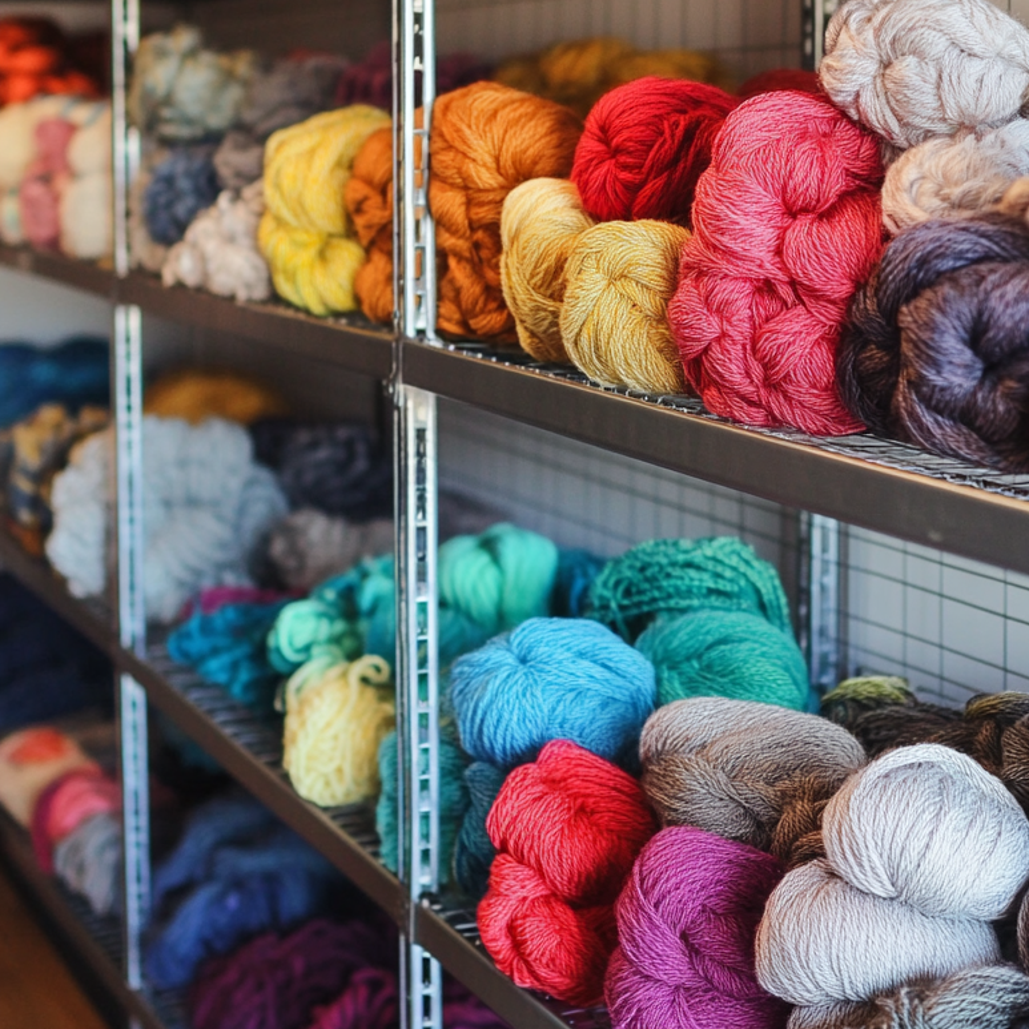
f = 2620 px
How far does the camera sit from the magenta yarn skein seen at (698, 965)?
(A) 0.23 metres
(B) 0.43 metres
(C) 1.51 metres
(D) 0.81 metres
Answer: (C) 1.51 metres
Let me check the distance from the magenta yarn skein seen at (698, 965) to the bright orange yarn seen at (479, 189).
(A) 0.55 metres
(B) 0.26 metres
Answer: (A) 0.55 metres
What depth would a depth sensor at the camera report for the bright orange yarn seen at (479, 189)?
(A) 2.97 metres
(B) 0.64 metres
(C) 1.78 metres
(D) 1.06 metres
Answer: (C) 1.78 metres
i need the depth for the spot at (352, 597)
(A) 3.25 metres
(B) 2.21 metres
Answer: (B) 2.21 metres
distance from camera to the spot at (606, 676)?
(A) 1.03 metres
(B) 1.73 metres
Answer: (B) 1.73 metres
